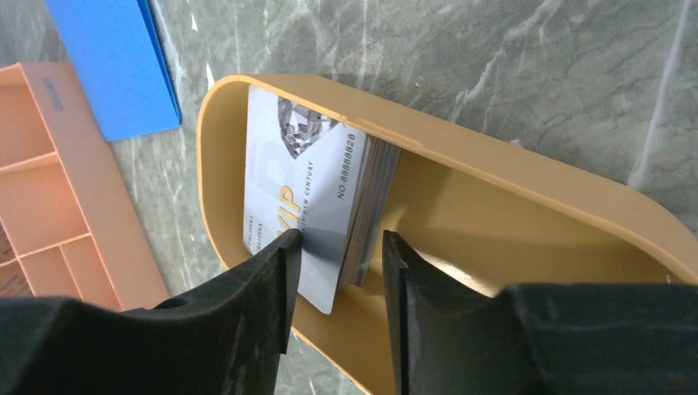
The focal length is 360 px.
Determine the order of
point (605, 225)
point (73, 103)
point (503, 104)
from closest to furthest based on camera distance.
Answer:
point (605, 225)
point (503, 104)
point (73, 103)

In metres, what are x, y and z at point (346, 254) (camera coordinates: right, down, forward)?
(-0.003, 0.024, 0.146)

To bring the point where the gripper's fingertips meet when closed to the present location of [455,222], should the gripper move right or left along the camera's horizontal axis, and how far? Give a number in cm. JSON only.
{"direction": "right", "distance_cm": 4.5}

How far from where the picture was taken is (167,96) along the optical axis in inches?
9.68

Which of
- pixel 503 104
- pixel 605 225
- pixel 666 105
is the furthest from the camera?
pixel 503 104

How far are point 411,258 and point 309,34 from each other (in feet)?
0.37

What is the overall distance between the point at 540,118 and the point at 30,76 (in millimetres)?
406

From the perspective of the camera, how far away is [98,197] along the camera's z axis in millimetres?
334

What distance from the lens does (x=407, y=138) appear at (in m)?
0.10

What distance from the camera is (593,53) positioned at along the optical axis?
0.10 meters

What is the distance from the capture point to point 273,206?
0.16 metres

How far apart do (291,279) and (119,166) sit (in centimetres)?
31.5

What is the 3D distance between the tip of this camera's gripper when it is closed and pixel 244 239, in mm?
61

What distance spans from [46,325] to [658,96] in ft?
0.43

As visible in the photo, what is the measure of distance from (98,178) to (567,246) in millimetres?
386

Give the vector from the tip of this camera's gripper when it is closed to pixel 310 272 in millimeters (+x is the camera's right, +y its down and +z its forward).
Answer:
(-14, 15, 6)

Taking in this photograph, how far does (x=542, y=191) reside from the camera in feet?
0.27

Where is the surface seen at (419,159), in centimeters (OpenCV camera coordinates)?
(2.5, -1.4, 14.0)

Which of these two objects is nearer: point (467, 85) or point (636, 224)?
point (636, 224)

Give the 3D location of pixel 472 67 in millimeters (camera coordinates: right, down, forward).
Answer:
(40, -44, 122)

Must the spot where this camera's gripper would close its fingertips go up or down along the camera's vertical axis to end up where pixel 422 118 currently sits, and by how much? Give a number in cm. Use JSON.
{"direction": "up", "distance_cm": 4.5}

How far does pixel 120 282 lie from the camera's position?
0.34 m

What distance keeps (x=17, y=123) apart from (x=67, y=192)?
78mm

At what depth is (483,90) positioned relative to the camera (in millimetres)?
122

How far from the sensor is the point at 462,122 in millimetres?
129

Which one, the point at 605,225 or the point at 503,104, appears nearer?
the point at 605,225
